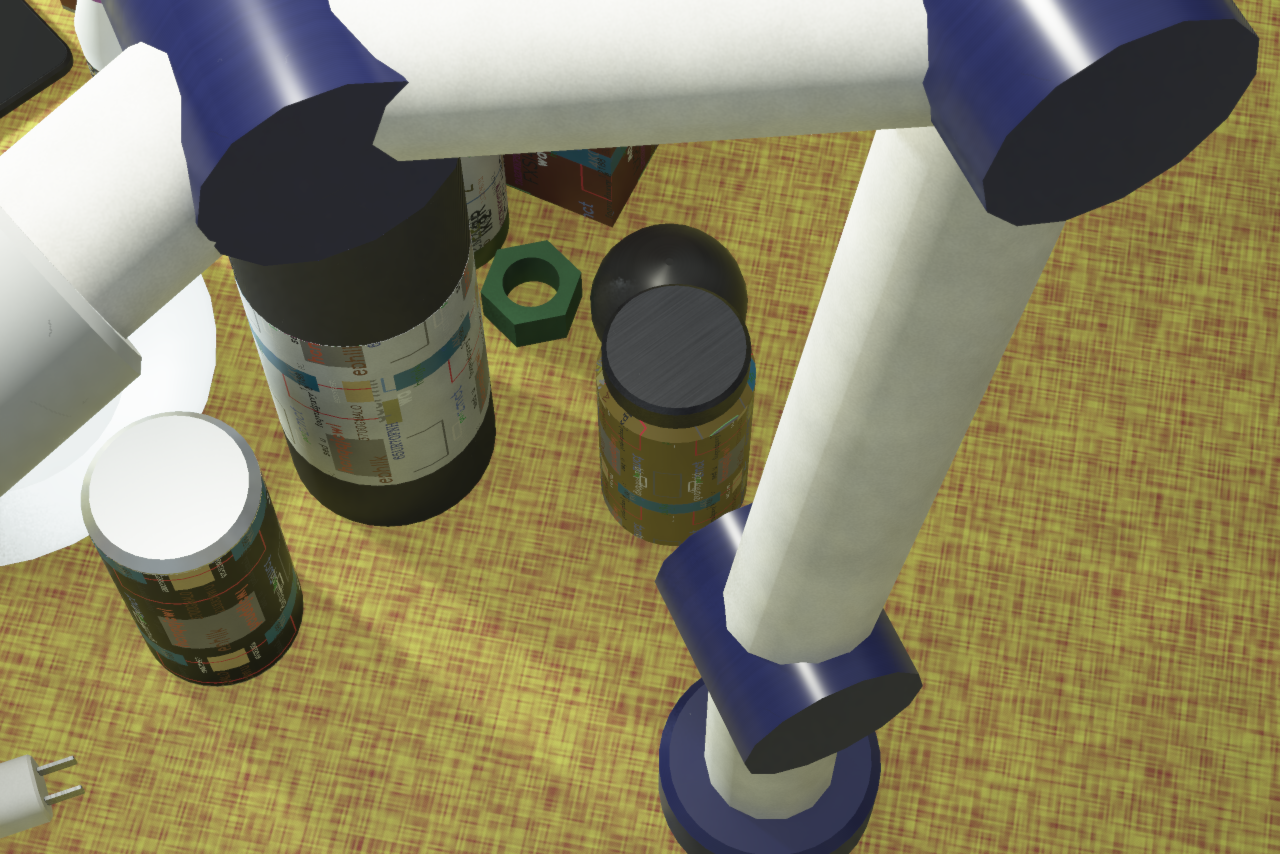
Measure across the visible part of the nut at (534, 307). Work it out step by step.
Actual size ~ 4.3 cm
Endpoints: (523, 245), (541, 342)
Size in pixels = sqrt((541 - 523)**2 + (342 - 245)**2) = 99 px
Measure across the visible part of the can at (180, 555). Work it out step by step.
Actual size ~ 6.4 cm
Endpoints: (115, 584), (275, 513)
Size in pixels = sqrt((275 - 115)**2 + (584 - 513)**2) = 175 px
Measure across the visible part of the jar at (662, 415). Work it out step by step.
Actual size ~ 5.9 cm
Endpoints: (598, 415), (752, 415)
Size in pixels = 752 - 598 = 154 px
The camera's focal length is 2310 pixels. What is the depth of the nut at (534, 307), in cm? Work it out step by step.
Depth = focal length * actual size / size in pixels = 2310 * 4.3 / 99 = 100.3 cm
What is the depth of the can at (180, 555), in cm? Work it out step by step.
Depth = focal length * actual size / size in pixels = 2310 * 6.4 / 175 = 84.5 cm
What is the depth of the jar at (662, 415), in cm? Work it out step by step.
Depth = focal length * actual size / size in pixels = 2310 * 5.9 / 154 = 88.5 cm
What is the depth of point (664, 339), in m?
0.867
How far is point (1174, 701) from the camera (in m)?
0.928
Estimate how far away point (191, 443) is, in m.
0.847
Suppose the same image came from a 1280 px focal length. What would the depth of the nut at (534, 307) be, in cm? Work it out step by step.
Depth = focal length * actual size / size in pixels = 1280 * 4.3 / 99 = 55.6 cm
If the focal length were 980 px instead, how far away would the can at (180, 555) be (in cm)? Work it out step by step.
Depth = focal length * actual size / size in pixels = 980 * 6.4 / 175 = 35.8 cm
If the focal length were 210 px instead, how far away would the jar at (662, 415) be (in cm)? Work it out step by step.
Depth = focal length * actual size / size in pixels = 210 * 5.9 / 154 = 8.0 cm
